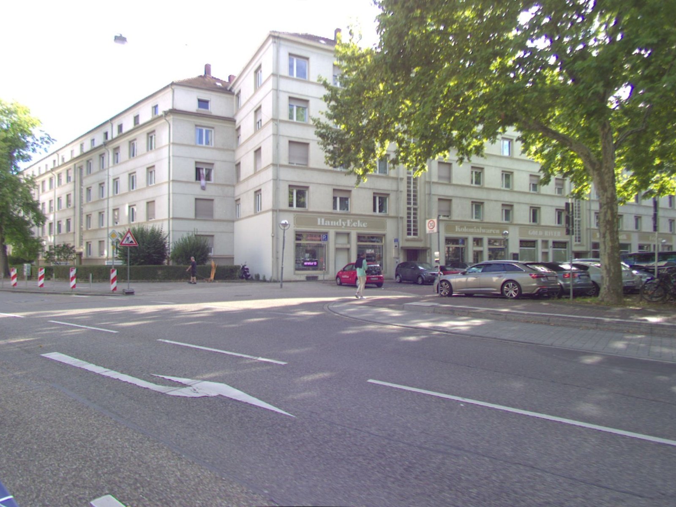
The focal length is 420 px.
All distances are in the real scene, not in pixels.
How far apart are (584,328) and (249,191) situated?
26.2 m

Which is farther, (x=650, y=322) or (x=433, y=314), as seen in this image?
(x=433, y=314)

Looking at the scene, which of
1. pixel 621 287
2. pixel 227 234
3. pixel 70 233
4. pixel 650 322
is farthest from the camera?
pixel 70 233

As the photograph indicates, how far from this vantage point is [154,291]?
69.8ft

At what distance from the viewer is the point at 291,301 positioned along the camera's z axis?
15.6 metres

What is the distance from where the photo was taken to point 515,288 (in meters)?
15.9

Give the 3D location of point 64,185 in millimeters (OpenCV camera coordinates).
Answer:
(-34573, -8314, 50623)

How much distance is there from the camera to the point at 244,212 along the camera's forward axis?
3337 cm

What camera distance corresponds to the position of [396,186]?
33.6 m

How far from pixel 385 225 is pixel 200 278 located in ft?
47.5

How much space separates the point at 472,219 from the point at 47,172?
56707 mm

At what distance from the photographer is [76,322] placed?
33.8 ft

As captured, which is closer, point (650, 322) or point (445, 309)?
point (650, 322)

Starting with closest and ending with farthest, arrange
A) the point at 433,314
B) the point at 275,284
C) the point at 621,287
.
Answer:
the point at 433,314 < the point at 621,287 < the point at 275,284

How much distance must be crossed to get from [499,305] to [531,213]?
31947 mm

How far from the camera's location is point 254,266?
31.2 metres

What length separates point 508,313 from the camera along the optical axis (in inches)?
469

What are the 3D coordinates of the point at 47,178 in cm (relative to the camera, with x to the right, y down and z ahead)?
(-3972, -1005, 5477)

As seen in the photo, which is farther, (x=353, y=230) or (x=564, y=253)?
(x=564, y=253)

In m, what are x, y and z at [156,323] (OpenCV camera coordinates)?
(-4.41, 1.66, 9.96)

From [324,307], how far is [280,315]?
247cm

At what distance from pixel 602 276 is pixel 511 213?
23580mm

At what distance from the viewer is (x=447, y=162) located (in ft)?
120
